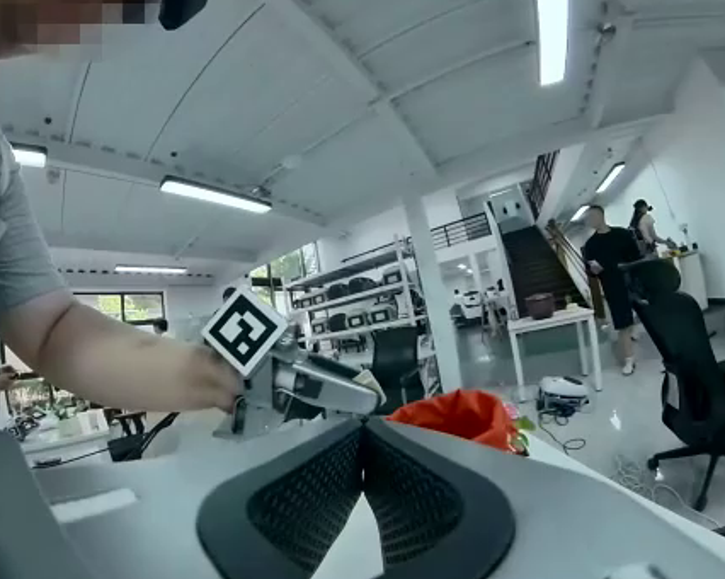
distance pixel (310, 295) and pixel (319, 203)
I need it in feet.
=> 5 feet.
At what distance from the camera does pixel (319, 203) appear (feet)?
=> 12 feet.
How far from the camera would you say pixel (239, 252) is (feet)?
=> 15 feet.
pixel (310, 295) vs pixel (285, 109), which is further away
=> Pixel (310, 295).
